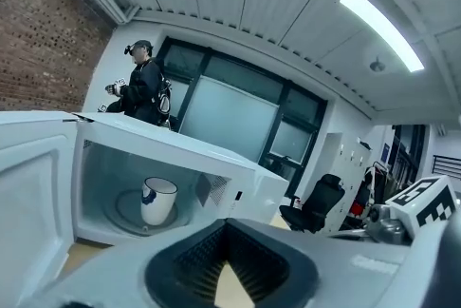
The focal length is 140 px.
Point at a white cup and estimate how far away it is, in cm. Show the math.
Pixel: (157, 200)
Opposite edges: (141, 198), (173, 206)
Apparent span = √((173 − 141)² + (206 − 198)²) = 33 px
Physical span ≈ 7.0 cm
Depth = focal length × physical span ÷ apparent span = 140 × 7.0 ÷ 33 = 29.7 cm
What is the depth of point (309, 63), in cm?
214.9
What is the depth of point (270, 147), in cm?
268.6
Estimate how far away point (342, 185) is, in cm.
203.3
